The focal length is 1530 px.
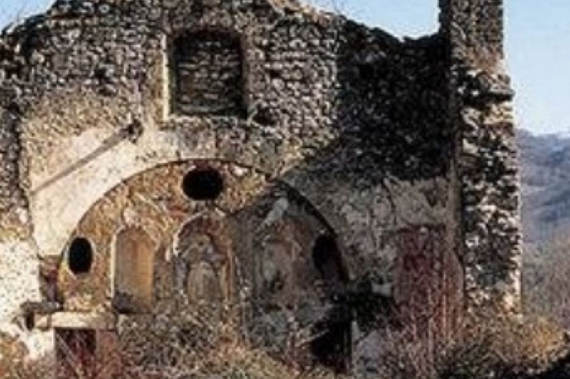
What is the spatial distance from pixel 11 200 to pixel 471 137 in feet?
19.9

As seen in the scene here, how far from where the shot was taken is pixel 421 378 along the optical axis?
17069mm

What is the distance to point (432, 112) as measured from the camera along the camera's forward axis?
2032cm

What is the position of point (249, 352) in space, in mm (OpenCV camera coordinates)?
(-379, 1752, 16429)

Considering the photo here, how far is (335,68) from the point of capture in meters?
20.4

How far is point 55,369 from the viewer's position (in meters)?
19.5

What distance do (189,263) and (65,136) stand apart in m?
2.37

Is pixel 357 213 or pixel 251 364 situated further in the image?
pixel 357 213

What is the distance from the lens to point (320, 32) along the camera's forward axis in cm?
2048

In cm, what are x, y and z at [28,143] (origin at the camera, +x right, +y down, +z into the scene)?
(-340, -61, 2015)

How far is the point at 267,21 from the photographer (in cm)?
2049

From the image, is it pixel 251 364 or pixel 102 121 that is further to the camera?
pixel 102 121

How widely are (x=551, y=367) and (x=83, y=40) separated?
27.6ft

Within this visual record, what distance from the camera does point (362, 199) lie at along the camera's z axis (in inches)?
799

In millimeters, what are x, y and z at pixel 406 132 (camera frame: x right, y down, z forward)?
(1598, -762, 20353)

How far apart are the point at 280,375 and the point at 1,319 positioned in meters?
5.33

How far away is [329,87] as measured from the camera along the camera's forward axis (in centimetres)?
2041

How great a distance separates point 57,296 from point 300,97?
4176 millimetres

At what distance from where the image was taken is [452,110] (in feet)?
65.2

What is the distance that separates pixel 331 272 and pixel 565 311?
23055mm

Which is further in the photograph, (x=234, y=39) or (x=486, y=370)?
(x=234, y=39)
